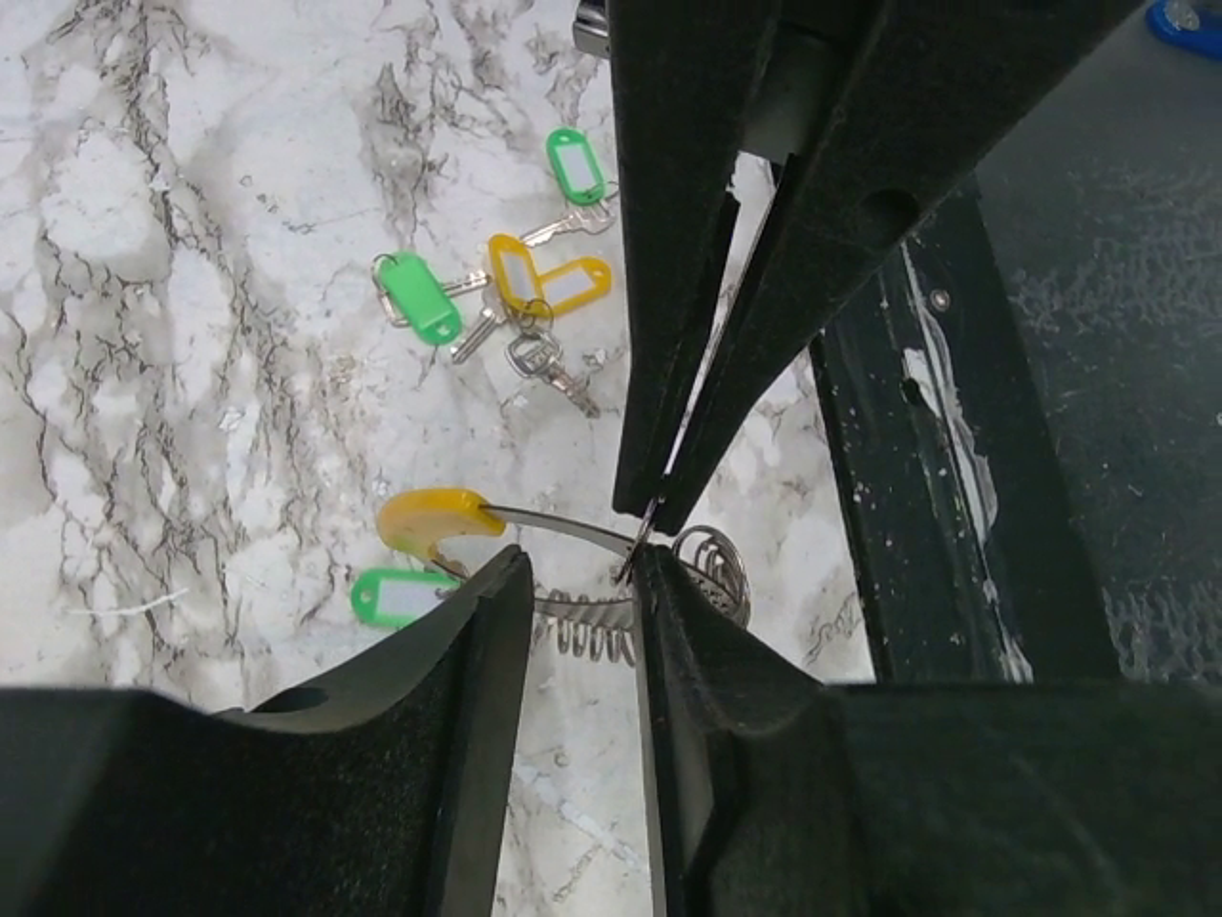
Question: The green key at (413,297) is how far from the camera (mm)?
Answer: Around 345 millimeters

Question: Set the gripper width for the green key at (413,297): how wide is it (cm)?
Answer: Around 2.8 centimeters

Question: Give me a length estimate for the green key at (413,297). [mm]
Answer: Around 50 millimeters

